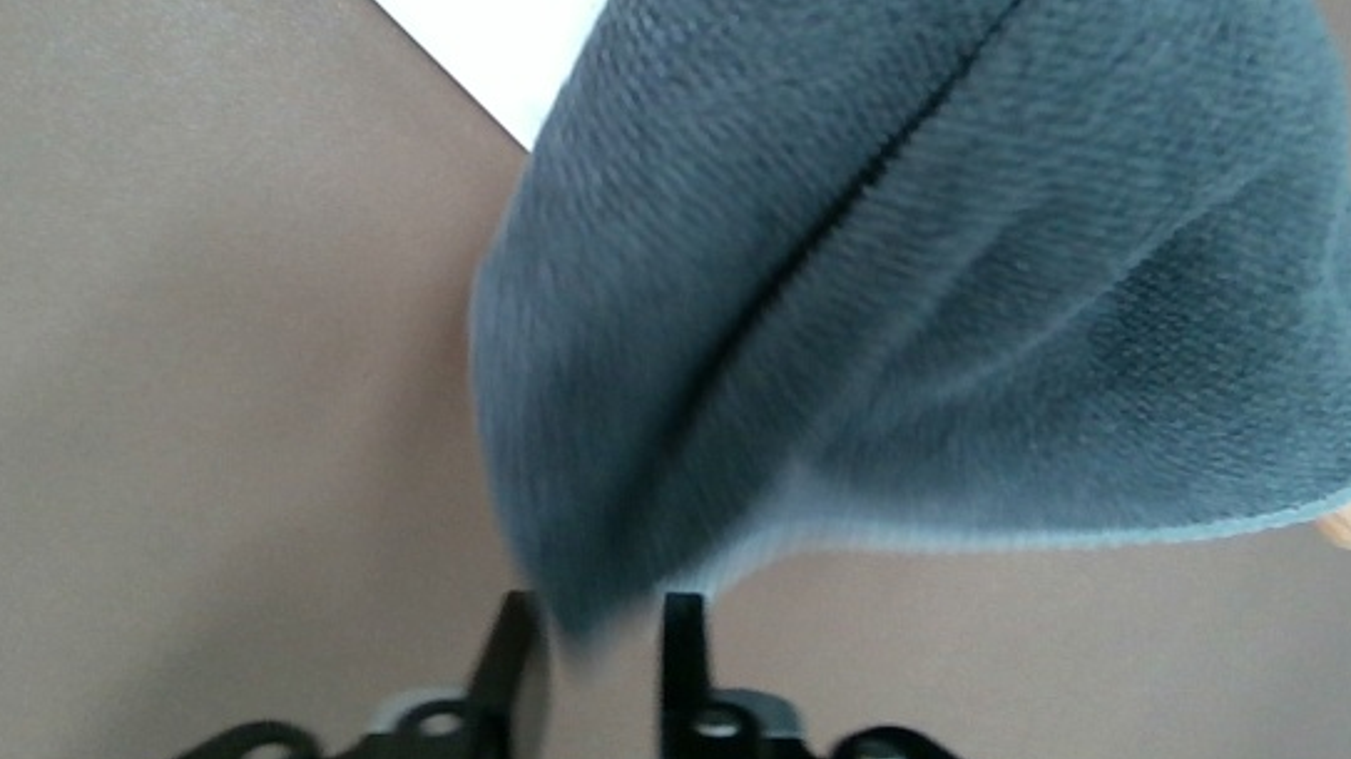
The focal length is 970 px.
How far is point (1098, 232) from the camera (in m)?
0.122
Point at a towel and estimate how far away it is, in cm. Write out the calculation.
Position in the image: (939, 225)
Edges: (520, 183), (1333, 52)
Size in pixels = sqrt((1333 - 520)^2 + (183 - 52)^2) = 823 px
Real size: about 10.1 cm
Depth = focal length * real size / size in pixels = 970 * 10.1 / 823 = 11.9 cm
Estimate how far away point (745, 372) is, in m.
0.136
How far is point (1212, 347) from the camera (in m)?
0.135
